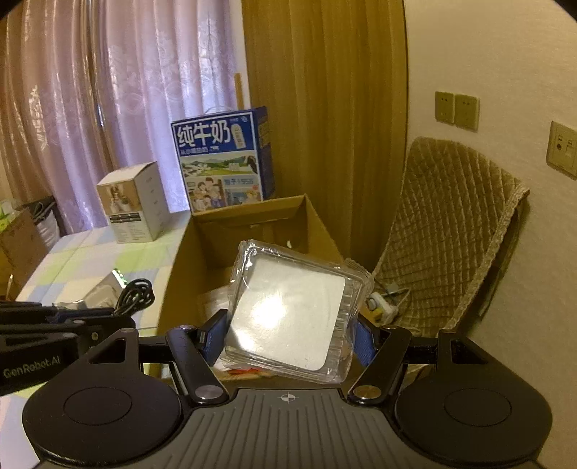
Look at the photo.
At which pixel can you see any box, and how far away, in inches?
317,223, 16 in
